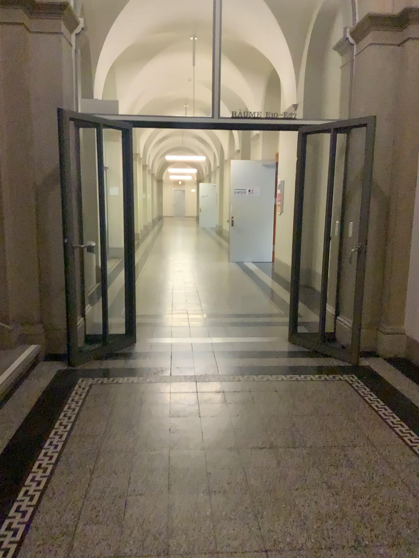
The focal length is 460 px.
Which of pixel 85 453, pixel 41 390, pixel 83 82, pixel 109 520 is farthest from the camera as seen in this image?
pixel 83 82

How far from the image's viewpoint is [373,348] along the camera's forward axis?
441 cm

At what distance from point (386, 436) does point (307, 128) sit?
2788mm

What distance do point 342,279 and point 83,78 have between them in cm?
323

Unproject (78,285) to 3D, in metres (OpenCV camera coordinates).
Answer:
(-1.25, 0.12, 4.47)

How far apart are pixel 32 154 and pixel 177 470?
2.90m

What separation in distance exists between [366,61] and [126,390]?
3.58m

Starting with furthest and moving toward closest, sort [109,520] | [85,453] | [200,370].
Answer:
[200,370]
[85,453]
[109,520]

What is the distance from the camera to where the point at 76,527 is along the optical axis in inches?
79.6

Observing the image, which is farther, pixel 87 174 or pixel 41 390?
pixel 87 174

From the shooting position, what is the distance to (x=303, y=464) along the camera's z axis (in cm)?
253

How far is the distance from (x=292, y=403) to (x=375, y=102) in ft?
9.30

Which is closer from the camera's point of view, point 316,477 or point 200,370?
point 316,477

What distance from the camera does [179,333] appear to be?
192 inches

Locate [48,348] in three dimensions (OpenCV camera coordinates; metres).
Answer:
(-1.46, 0.69, 4.21)

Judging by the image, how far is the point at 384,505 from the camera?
2.21 m

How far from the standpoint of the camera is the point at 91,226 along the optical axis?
15.8 ft

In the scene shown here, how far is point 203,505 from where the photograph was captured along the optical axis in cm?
217

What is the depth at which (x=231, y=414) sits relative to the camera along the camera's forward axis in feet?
10.2

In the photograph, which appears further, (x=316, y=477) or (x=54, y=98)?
(x=54, y=98)

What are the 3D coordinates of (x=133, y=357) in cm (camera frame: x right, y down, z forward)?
(-68, 77, 420)

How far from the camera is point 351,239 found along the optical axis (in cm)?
460

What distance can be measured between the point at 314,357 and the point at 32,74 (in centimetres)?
347
